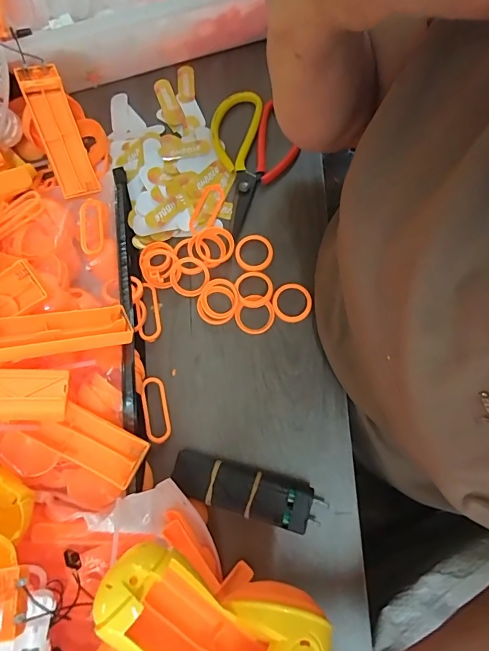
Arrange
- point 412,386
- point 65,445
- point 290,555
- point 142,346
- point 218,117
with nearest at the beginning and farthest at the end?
point 412,386, point 65,445, point 290,555, point 142,346, point 218,117

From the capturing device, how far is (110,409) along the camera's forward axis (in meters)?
0.312

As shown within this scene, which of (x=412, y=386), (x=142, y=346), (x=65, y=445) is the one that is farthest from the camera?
(x=142, y=346)

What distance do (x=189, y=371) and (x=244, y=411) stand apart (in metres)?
0.059

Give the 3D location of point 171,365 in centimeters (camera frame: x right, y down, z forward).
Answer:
(-6.3, 3.5, 36.1)

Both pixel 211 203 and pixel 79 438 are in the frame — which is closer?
pixel 79 438

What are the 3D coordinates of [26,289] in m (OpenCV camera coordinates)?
(-0.161, -0.027, 0.306)

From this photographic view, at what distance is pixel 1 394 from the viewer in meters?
0.263

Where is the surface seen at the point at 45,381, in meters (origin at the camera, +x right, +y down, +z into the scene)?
(-0.133, 0.037, 0.278)

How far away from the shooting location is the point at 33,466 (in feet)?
0.969

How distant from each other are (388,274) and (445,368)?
0.190 ft

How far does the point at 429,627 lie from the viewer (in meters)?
0.369

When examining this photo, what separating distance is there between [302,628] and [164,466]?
0.174 metres

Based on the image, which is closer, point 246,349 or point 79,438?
point 79,438

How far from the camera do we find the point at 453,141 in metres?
0.184

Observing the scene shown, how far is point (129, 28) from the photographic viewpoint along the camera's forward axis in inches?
13.83

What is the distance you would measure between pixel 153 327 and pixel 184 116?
0.220m

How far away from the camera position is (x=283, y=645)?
19.1cm

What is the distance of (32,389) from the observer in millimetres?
271

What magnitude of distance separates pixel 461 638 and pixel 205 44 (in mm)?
528

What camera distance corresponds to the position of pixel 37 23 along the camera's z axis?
36.5 centimetres

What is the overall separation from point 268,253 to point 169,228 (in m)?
0.096

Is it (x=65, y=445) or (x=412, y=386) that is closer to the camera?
(x=412, y=386)
